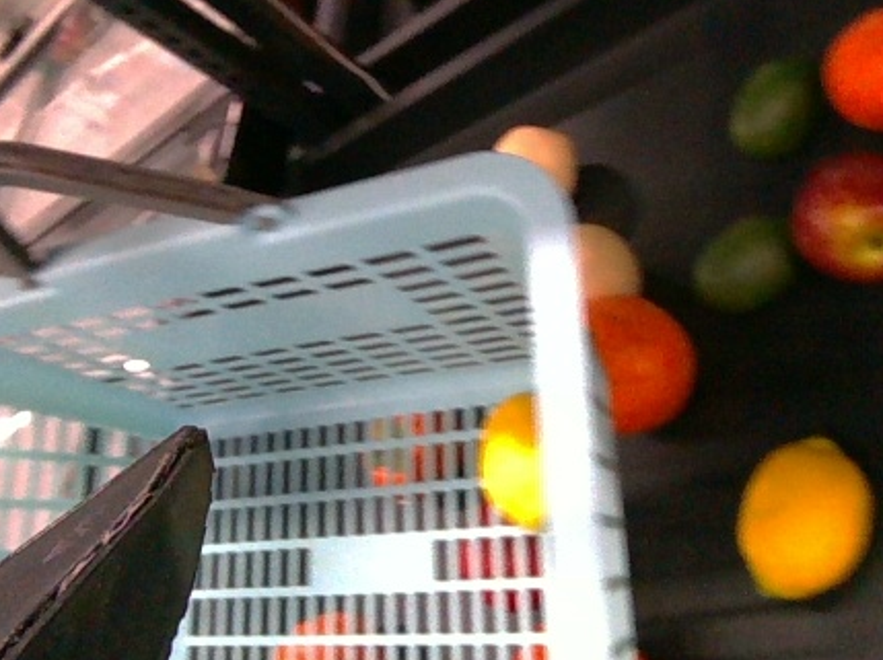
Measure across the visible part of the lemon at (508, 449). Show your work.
Real size ≈ 6.7 cm
Endpoints: (505, 402), (514, 523)
Apparent size = √((514 − 505)² + (523 − 402)²) = 121 px
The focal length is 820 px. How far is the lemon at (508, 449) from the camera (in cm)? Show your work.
Depth = focal length × real size / apparent size = 820 × 6.7 / 121 = 45.4 cm
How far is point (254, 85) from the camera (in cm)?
86.2
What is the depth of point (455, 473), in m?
0.496
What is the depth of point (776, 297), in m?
0.565
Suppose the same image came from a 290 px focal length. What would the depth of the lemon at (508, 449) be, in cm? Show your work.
Depth = focal length × real size / apparent size = 290 × 6.7 / 121 = 16.1 cm
